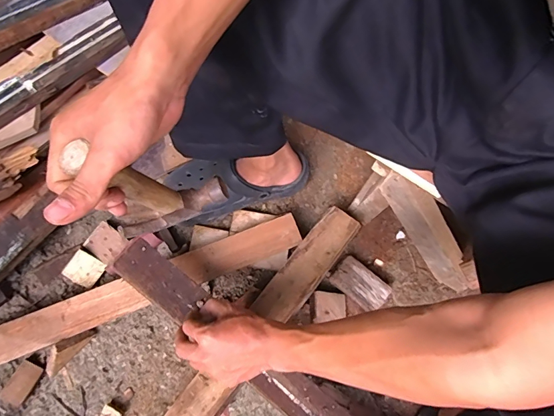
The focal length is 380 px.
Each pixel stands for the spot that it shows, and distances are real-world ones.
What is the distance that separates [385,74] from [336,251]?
31.4cm

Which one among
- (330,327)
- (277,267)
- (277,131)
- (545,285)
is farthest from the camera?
(277,267)

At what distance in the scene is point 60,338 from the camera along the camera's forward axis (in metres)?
0.583

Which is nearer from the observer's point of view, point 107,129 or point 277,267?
point 107,129

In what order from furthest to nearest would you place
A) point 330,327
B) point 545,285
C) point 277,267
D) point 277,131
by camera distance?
point 277,267
point 277,131
point 330,327
point 545,285

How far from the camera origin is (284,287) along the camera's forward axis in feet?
1.990

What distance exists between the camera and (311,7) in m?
0.354

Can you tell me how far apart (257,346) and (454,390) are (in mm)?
227

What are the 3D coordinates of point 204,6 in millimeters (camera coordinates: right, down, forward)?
(-52, -143, 267)

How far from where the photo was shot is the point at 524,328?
0.770ft

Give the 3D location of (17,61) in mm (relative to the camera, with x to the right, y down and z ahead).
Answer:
(-491, -276, 694)

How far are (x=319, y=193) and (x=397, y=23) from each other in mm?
412

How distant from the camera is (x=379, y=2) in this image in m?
0.360

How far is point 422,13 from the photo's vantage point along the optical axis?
0.376 meters

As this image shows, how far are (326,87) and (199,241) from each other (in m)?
0.375

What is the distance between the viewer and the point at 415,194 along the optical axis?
0.556m

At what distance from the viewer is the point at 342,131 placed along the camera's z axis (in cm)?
47.8

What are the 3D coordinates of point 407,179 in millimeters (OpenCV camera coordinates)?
(174, -38, 517)

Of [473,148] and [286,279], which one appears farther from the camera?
[286,279]

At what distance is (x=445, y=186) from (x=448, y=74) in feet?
0.409

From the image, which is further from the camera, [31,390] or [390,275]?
[390,275]

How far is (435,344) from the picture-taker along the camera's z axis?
0.284m

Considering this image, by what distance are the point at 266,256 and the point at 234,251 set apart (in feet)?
0.184
